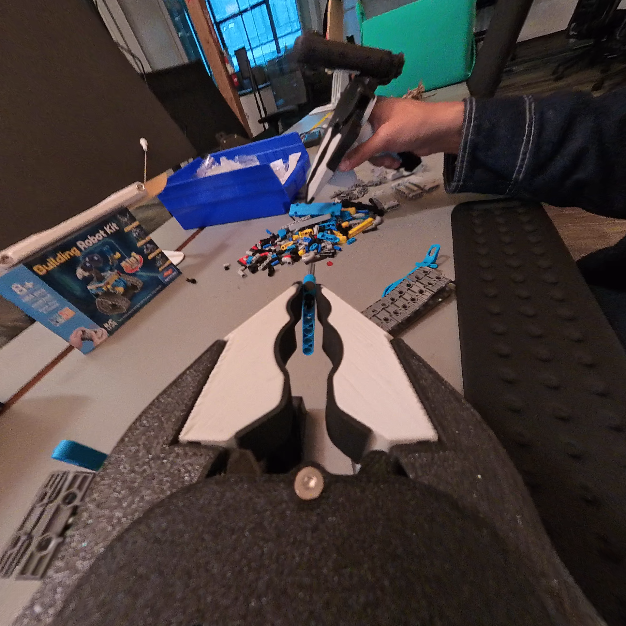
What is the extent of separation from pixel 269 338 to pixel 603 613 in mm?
178

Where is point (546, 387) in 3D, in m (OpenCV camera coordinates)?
(0.155, 0.049, 0.174)

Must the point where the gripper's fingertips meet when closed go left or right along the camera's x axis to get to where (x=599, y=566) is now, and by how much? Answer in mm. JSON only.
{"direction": "right", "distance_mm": 128}

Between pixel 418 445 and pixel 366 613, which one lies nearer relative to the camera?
pixel 366 613

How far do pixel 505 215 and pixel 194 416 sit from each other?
392 mm

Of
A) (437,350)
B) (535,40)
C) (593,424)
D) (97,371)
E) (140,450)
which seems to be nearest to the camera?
(140,450)

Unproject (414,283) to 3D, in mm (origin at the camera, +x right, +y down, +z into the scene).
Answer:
(105, -31, 274)

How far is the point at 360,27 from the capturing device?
1.015m

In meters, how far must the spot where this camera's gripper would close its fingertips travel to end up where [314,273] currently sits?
0.218

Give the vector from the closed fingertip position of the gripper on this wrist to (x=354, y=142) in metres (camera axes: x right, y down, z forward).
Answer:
(0.056, -0.215, 0.201)

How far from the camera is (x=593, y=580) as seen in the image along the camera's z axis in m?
0.115

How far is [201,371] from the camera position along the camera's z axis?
3.20 inches

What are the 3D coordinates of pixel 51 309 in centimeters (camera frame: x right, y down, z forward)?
(-32.9, -0.4, 33.1)

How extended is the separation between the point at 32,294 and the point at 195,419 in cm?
39.9

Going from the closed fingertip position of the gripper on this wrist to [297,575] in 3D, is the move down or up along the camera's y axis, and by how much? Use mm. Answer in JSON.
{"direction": "down", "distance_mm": 55}

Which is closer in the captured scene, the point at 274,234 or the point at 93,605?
the point at 93,605

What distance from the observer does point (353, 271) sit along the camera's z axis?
0.348m

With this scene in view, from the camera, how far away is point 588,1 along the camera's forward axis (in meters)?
2.695

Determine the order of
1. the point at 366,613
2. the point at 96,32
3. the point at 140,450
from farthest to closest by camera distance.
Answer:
the point at 96,32 → the point at 140,450 → the point at 366,613

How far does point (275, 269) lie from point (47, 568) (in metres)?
0.343

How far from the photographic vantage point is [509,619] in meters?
0.037

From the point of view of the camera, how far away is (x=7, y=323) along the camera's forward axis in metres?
2.075

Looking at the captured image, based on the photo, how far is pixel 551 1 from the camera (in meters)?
3.861

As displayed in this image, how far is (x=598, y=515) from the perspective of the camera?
0.421 ft

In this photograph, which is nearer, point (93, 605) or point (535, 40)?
point (93, 605)

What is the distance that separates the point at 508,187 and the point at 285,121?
4.615m
